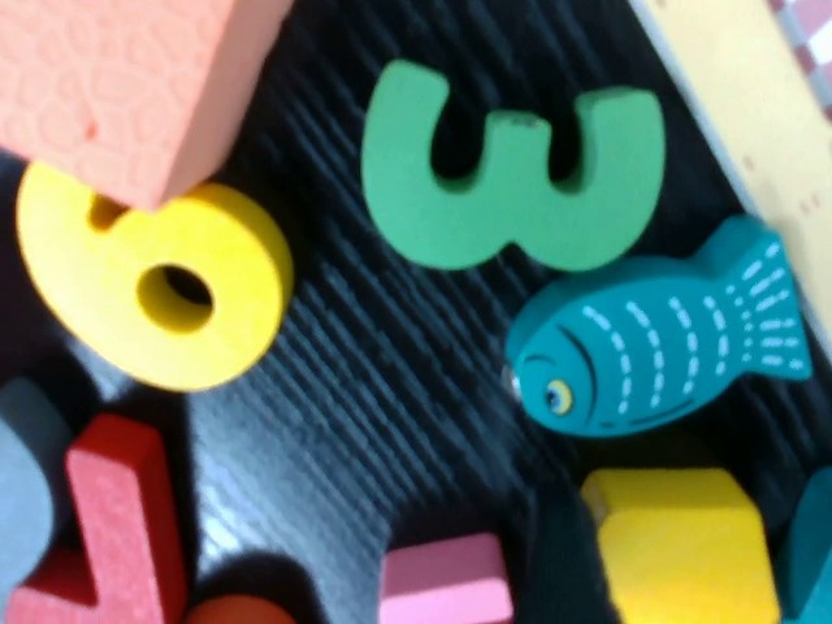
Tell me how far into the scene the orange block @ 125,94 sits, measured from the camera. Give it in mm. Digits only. 69
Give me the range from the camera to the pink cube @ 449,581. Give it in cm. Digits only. 11.5
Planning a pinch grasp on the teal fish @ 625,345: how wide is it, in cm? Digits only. 2.2
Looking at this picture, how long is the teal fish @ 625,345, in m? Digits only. 0.036
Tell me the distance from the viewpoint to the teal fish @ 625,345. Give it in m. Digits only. 0.099
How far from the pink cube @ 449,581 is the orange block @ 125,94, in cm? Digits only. 8.0
